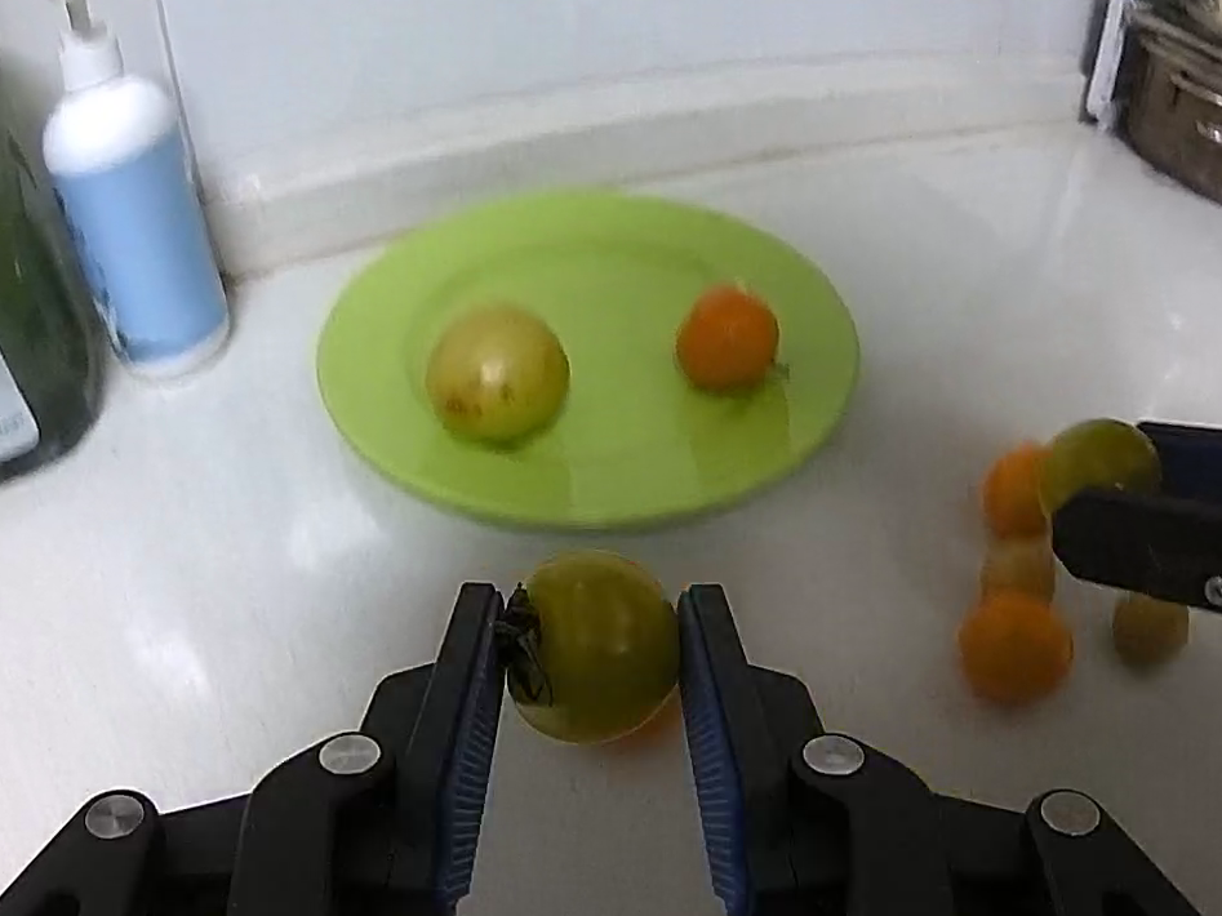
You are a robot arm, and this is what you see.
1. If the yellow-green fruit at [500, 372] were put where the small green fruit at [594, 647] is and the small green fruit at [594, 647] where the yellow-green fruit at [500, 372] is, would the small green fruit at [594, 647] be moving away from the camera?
yes
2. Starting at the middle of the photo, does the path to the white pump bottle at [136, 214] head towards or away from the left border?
towards
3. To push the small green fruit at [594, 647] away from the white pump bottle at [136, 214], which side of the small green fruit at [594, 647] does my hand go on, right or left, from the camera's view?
left
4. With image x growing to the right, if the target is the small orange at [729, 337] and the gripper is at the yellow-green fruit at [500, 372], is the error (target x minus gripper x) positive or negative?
positive
